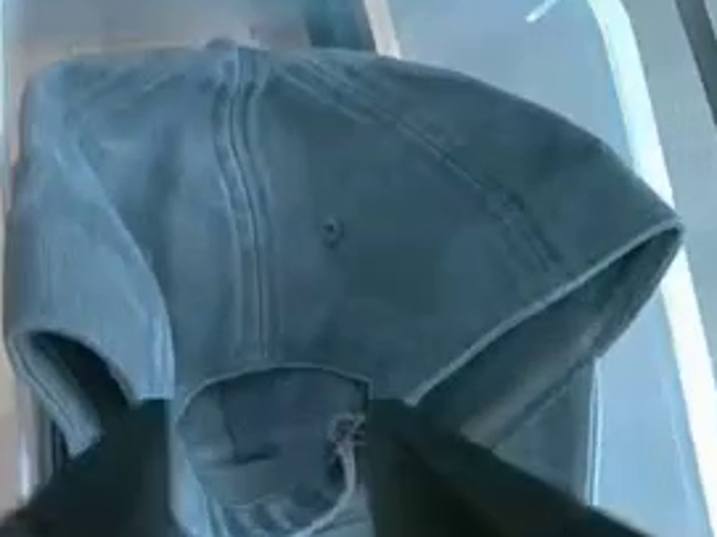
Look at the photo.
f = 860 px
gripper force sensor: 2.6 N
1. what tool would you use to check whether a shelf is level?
a spirit level
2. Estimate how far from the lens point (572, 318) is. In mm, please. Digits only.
252
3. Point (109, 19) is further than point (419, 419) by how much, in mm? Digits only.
123
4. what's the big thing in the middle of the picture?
a blue-grey cap
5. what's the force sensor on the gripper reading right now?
2.6 N
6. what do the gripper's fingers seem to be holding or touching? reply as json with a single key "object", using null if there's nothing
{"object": "blue-grey cap"}
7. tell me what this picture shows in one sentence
a faded blue-grey cap with a curved opening at the back fills most of the view, with two dark gripper fingers at its lower edge and a pale, shiny surface behind it.
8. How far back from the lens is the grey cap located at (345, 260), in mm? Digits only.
264
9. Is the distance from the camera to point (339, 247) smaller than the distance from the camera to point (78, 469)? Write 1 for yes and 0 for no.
0
